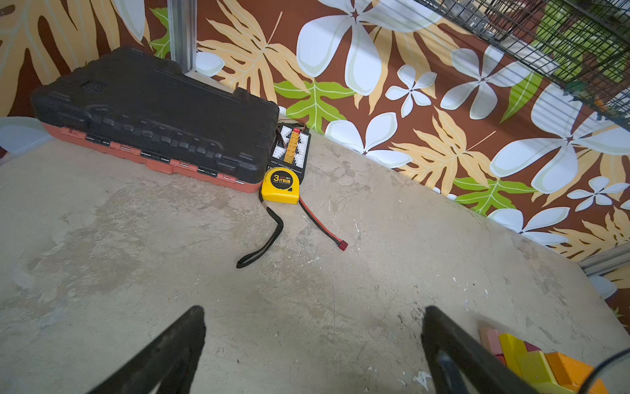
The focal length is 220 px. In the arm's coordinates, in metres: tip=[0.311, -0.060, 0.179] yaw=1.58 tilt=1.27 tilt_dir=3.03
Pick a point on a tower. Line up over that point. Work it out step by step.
Tower: pixel (532, 358)
Where the gripper would land: (243, 381)
Gap right in the image ≈ 0.328 m
Gap up in the image ≈ 0.025 m
Image right, in the arm's axes = (cos(yaw), sin(yaw)) = (cos(1.58), sin(1.58)) = (-0.009, 1.000)
Image up, in the arm's axes = (-sin(yaw), cos(yaw)) = (-1.000, -0.009)
Move = gap right × image right + gap up × image up = 0.328 × (-0.009, 1.000) + 0.025 × (-1.000, -0.009) = (-0.028, 0.328) m
Goal = tip + move = (0.311, -0.060) + (-0.028, 0.328) = (0.283, 0.268) m
Distance to move = √((-0.028)² + 0.328²) = 0.329 m
Lined up before the move (within 0.02 m)? 0.329 ≥ 0.02, so no
